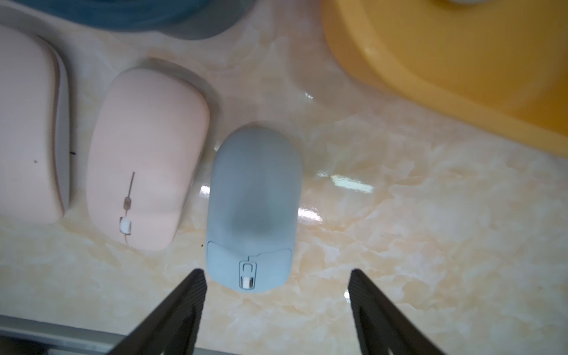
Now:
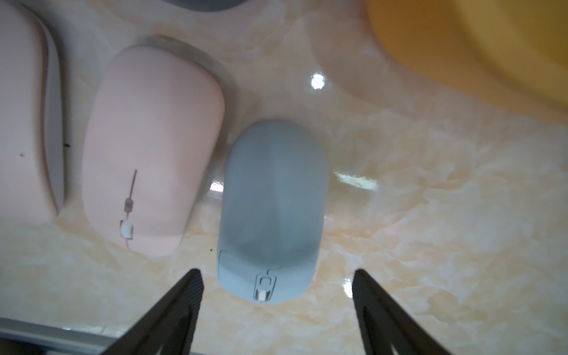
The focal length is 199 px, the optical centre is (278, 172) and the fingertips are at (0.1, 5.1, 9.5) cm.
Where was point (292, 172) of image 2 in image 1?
[268, 171]
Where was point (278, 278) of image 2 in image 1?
[258, 264]
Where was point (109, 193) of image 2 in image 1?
[110, 192]
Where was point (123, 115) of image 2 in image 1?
[123, 125]
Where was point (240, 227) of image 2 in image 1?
[225, 220]
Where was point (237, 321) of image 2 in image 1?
[228, 313]
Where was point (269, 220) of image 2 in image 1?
[250, 213]
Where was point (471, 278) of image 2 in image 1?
[440, 266]
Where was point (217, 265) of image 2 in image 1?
[206, 257]
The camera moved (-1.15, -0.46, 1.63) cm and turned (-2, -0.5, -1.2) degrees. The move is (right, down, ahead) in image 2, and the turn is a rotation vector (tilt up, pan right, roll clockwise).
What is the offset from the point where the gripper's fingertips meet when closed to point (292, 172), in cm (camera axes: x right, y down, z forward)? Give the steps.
In image 1: (268, 171)
Lens distortion: small
Corrected for the turn = (268, 171) rotated by (2, 0.5, 1.2) degrees = (270, 164)
Shift in x = 270 − 292 = -22 px
Pixels from centre = 270 − 278 = -8 px
Depth = (focal length × move right − pixels from centre × move ahead) ÷ shift = (199 × (-1.15) − (-8) × 1.63) ÷ (-22) = (-228.85 − (-13.04)) ÷ (-22) = -215.81 ÷ (-22) = 9.8 cm
Right of the camera = (x − centre x) × depth ÷ focal length = (292 − 278) × 9.8 ÷ 199 = 0.7 cm
Down from the camera = (y − centre y) × depth ÷ focal length = (172 − 172) × 9.8 ÷ 199 = 0.0 cm
Offset = (right, down, depth) − fingertips = (0.7, 0.0, 9.8) − (0.1, 5.1, 9.5) = (0.6, -5.1, 0.3) cm
Between the fingers? no
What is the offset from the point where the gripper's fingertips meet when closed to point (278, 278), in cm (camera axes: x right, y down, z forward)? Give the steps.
In image 1: (258, 264)
Lens distortion: small
Corrected for the turn = (258, 264) rotated by (2, 0.5, 1.2) degrees = (258, 255)
Shift in y = 255 − 278 = -23 px
Pixels from centre = 255 − 172 = 83 px
Depth = (focal length × move down − pixels from centre × move ahead) ÷ shift = (199 × (-0.46) − 83 × 1.63) ÷ (-23) = (-91.54 − 135.29) ÷ (-23) = -226.83 ÷ (-23) = 9.9 cm
Right of the camera ≈ 0.0 cm
Down from the camera ≈ 4.9 cm
Offset = (right, down, depth) − fingertips = (0.0, 4.9, 9.9) − (0.1, 5.1, 9.5) = (-0.1, -0.2, 0.4) cm
Between the fingers? yes
